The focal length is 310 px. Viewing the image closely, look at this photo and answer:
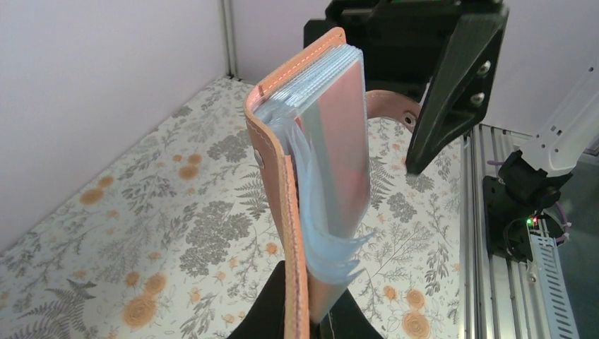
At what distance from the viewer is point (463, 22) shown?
0.15 metres

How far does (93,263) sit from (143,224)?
92 mm

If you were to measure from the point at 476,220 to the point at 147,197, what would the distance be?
636 mm

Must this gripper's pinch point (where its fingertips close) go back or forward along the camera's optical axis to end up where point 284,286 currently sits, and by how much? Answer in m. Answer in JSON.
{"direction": "back", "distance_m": 0.022}

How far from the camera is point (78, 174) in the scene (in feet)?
1.90

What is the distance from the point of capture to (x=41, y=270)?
472 millimetres

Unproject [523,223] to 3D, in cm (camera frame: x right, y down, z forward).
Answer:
(41.4, 10.2, 56.1)

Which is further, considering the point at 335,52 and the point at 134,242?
the point at 134,242

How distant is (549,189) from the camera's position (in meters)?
0.48

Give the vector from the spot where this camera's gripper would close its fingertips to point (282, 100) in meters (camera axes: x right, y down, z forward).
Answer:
(-0.008, -0.057, 0.006)

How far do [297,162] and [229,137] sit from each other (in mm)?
663

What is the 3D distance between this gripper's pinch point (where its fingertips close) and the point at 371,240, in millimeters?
475

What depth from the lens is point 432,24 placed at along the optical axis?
0.533 ft

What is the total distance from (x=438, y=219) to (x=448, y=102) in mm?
497

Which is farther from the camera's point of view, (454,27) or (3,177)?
(3,177)

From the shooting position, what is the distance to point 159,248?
0.51 m

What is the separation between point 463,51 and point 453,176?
0.59 metres

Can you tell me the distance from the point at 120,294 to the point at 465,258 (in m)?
0.56

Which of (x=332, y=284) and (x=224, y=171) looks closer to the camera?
(x=332, y=284)

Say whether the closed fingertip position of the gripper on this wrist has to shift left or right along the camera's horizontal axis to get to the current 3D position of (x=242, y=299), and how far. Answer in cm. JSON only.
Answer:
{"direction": "left", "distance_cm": 8.9}

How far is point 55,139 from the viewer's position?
0.52 metres

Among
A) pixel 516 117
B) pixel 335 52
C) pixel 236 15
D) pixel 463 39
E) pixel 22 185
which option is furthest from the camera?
pixel 236 15

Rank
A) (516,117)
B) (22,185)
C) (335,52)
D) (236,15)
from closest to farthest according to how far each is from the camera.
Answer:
(335,52) < (22,185) < (516,117) < (236,15)

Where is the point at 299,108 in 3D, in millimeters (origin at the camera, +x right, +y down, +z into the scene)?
(-1, -20, 100)

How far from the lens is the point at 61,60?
49.0cm

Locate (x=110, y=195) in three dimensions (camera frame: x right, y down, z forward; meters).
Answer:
(-0.366, 0.051, 0.583)

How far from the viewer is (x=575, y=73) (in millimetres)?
664
